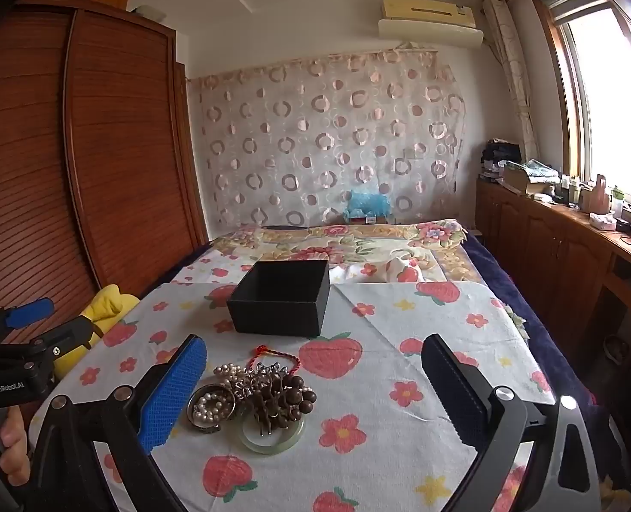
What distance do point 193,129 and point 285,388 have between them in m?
2.503

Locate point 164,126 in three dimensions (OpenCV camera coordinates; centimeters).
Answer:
(-78.7, -68.5, 110.3)

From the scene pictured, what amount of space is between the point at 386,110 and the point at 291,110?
0.767 m

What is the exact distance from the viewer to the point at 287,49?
172.8 cm

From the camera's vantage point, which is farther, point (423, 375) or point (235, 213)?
point (235, 213)

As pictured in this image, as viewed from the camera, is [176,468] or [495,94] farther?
[495,94]

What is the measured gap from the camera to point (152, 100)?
96.8cm

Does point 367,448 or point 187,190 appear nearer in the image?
point 367,448

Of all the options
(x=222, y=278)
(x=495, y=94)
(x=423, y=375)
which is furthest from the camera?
(x=495, y=94)

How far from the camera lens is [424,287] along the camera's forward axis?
428mm

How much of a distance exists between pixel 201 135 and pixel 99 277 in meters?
1.799

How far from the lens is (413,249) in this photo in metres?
1.238

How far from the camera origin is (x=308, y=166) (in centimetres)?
211.1

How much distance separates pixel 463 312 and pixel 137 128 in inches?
53.73

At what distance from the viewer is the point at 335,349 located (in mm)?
320

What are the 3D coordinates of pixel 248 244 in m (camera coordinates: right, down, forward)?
(-0.373, -0.063, 1.433)

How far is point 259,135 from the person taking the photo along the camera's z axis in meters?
2.046

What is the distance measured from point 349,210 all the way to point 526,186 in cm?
141.7

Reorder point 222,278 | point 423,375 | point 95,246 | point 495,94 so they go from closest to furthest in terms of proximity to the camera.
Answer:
point 423,375
point 95,246
point 222,278
point 495,94

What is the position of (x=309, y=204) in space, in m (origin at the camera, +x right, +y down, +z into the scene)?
(-0.051, -0.442, 2.241)

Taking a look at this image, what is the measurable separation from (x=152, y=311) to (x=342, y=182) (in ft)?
6.342

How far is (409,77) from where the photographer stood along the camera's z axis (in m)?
1.666

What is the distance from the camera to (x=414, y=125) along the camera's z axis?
1826mm
